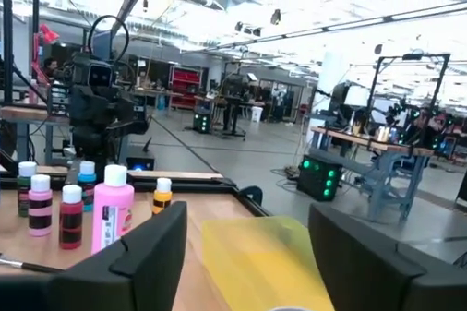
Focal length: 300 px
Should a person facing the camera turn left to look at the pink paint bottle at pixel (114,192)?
no
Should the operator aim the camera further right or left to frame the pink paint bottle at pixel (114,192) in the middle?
left
